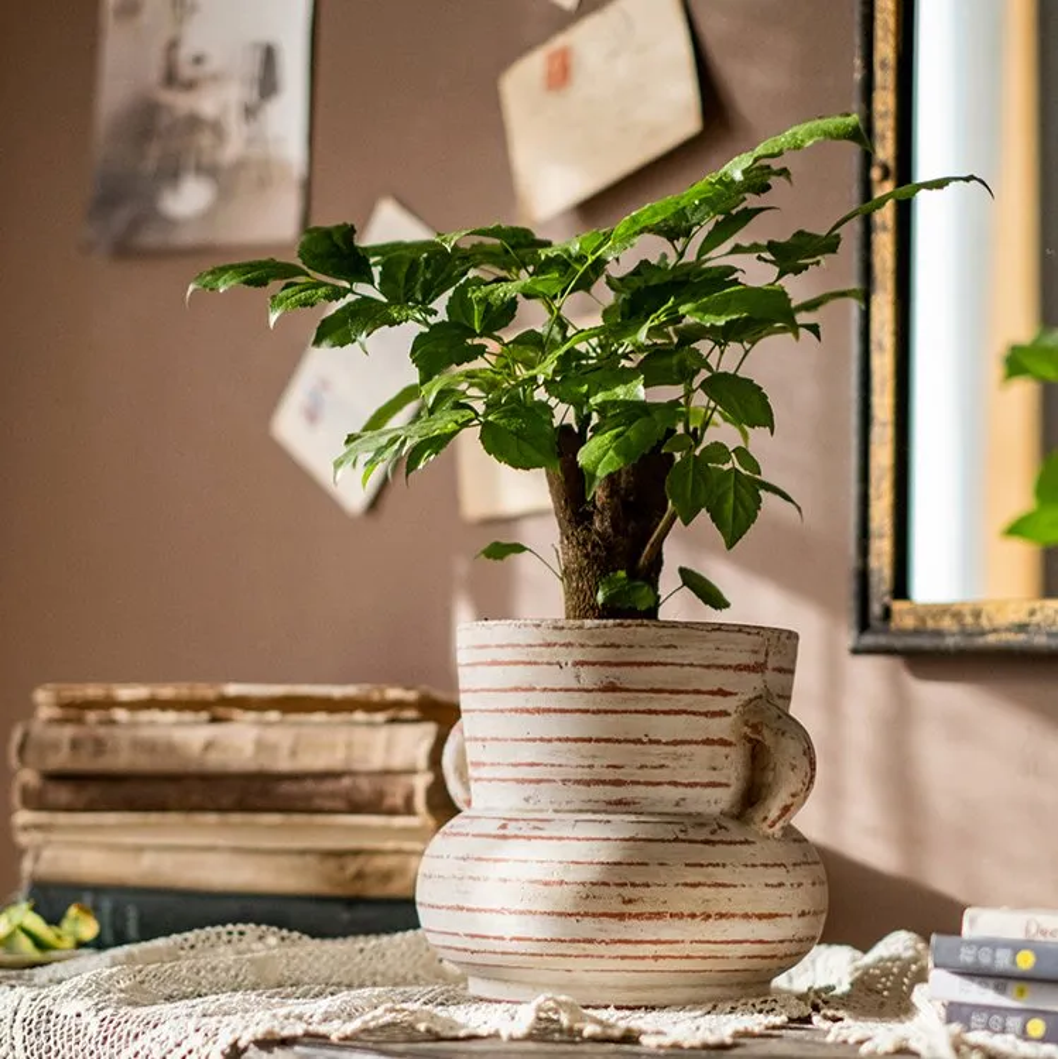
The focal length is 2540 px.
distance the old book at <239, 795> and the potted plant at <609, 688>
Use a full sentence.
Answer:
The actual distance between the old book at <239, 795> and the potted plant at <609, 688> is close to 1.1 ft.
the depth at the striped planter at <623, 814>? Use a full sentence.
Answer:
Seen from the camera, the striped planter at <623, 814> lies at a depth of 3.4 ft.
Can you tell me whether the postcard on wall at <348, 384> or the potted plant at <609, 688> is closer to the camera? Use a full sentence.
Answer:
Comparing the postcard on wall at <348, 384> and the potted plant at <609, 688>, the smaller distance from the camera belongs to the potted plant.
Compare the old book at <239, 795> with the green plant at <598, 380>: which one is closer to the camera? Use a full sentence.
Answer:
Weighing the old book at <239, 795> against the green plant at <598, 380> for camera distance, the nearer is the green plant.
